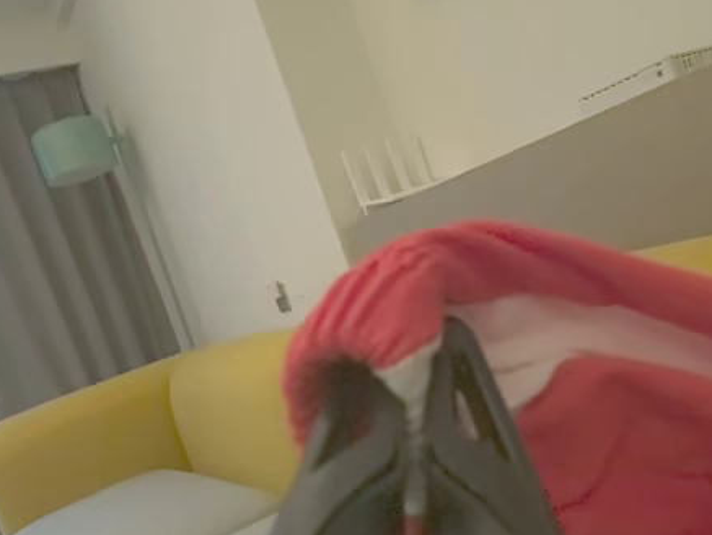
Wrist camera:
- camera to pixel (160, 454) distance pls
(Unit: cm) Answer in a sentence.
- I'd estimate 272 cm.
- Tell me whether pixel (600, 282) is closer to the camera than pixel (150, 64). Yes or no?
- yes
- How far from pixel (600, 282) is pixel (150, 64)? (Unit: cm) Tell me briefly.
- Estimated: 293 cm.
- Any idea how far pixel (409, 129) is from pixel (160, 454)? (Unit: cm) Tell me briefly.
- About 141 cm.
- Depth-wise, pixel (706, 201) or pixel (210, 33): which comes first? Answer in a sentence.
- It looks like pixel (706, 201) is nearer.
